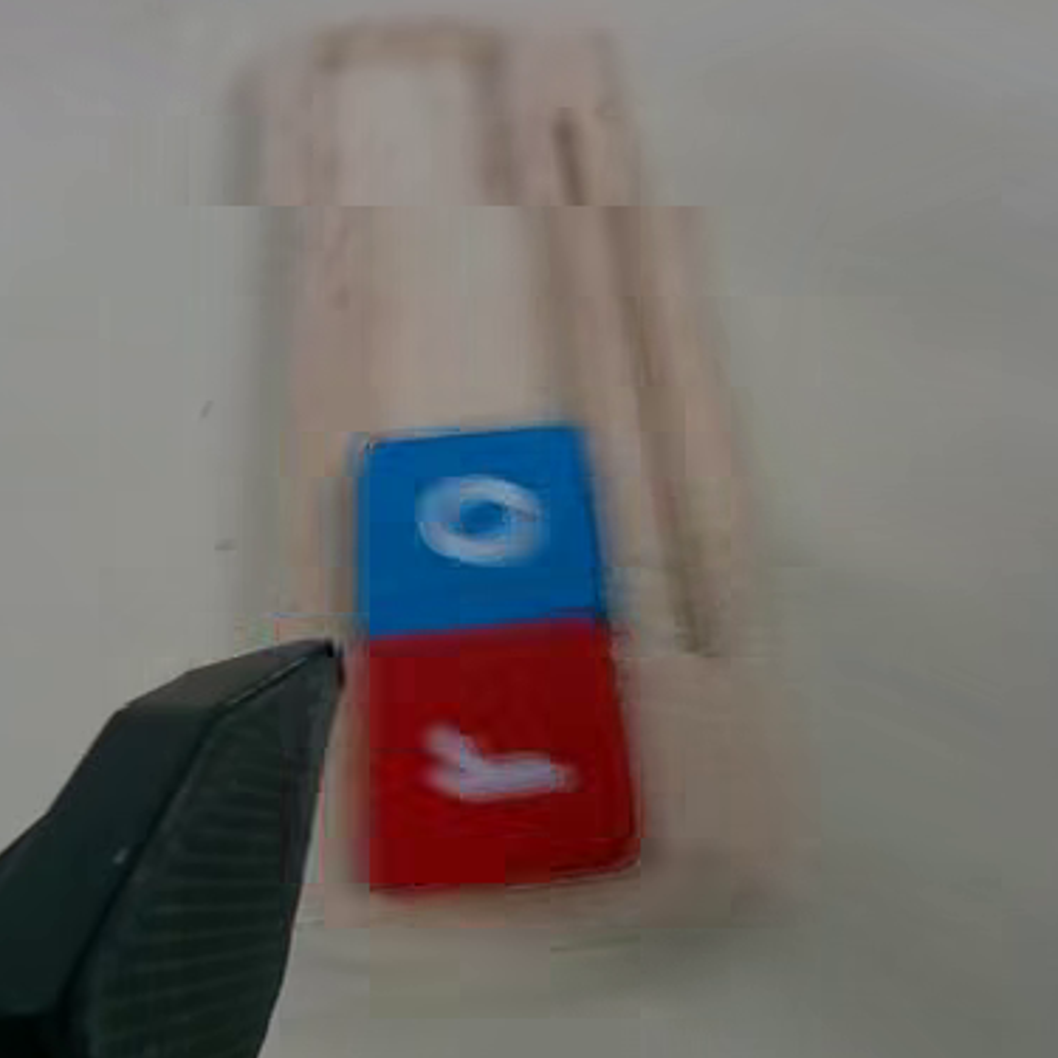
The distance separating the blue square plastic-looking block at column 475, row 520 and the red block at column 500, row 782 is roughly 0.039 m.
The width across the blue square plastic-looking block at column 475, row 520 works out to 0.032 m.
A gripper closing on the red block at column 500, row 782 needs an opening of about 0.031 m.
The estimated depth of the blue square plastic-looking block at column 475, row 520 from the camera is 0.153 m.
